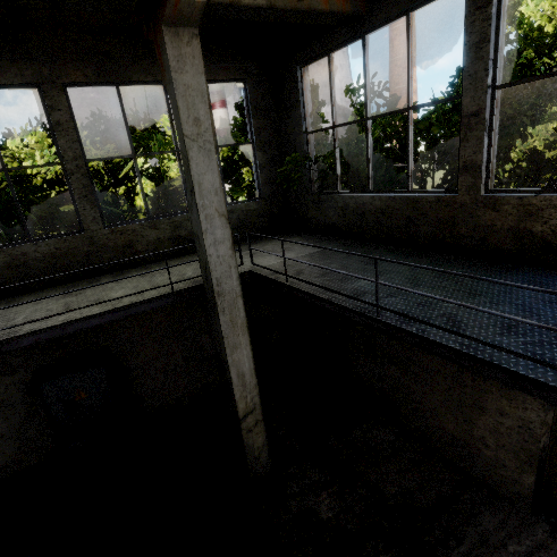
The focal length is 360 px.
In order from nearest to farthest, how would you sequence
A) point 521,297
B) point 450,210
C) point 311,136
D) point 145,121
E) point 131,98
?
point 521,297
point 450,210
point 311,136
point 145,121
point 131,98

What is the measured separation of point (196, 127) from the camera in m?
5.05

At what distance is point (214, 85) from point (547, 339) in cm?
9003

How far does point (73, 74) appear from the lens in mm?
6669

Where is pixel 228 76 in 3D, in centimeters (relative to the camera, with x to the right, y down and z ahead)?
(-110, -438, 814)

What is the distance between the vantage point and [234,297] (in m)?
5.85

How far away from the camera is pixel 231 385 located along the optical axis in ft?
20.3

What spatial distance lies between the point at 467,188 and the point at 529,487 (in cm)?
475

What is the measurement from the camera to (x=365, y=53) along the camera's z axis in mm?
6406

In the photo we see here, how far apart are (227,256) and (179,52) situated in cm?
274

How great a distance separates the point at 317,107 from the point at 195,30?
55.9ft

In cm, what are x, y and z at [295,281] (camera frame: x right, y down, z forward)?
(25, 6, 550)

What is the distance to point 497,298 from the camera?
4050mm

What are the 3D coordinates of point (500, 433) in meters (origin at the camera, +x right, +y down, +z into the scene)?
(3.60, 2.53, 5.86)

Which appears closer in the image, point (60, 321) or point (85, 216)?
point (60, 321)

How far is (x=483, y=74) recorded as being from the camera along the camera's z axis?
4844 mm

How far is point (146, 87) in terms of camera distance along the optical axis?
67.9 m

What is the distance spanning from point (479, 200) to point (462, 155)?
0.68m

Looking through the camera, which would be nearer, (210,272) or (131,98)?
(210,272)

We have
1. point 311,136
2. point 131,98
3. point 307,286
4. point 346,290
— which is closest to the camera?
point 346,290

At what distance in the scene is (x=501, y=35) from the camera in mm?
4679

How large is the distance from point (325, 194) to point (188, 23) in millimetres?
4331

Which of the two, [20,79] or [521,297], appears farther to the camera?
[20,79]
